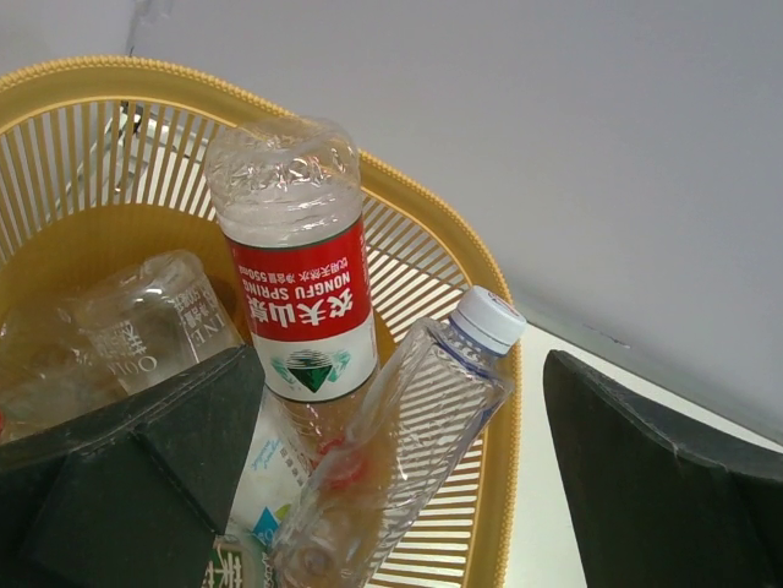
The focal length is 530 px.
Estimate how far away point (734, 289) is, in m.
0.634
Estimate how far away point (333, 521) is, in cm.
25.5
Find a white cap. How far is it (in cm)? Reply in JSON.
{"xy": [483, 317], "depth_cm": 22.9}
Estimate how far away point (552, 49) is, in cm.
42.1
